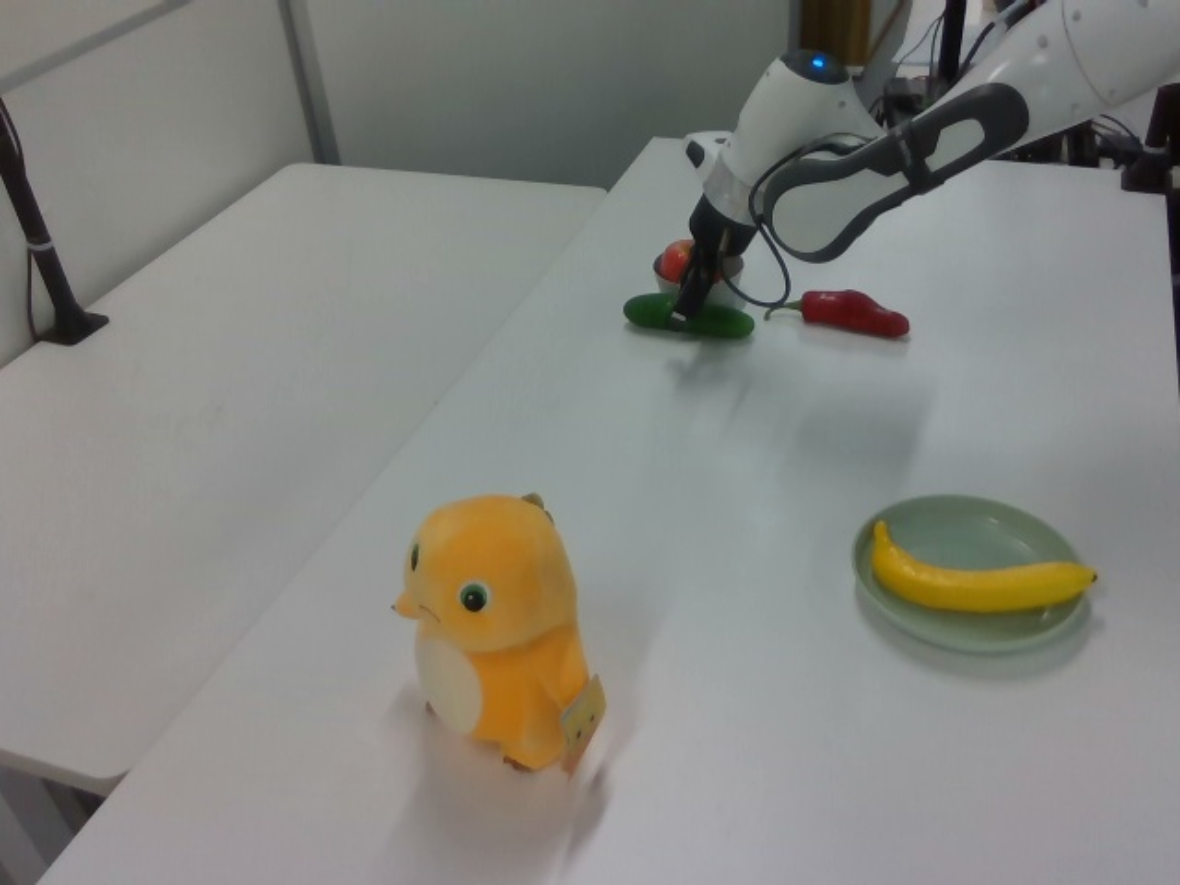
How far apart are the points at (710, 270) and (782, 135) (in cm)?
19.1
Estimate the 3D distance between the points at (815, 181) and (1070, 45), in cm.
23.9
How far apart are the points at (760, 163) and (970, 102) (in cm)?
24.6
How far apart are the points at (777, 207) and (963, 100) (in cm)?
19.4
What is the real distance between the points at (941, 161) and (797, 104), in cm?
17.3
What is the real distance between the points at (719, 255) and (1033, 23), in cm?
40.7
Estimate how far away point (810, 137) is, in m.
1.132
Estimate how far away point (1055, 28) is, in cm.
94.3
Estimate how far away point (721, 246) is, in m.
1.251
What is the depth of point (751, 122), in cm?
114.4
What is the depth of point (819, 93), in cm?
109.6
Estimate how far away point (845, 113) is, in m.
1.112
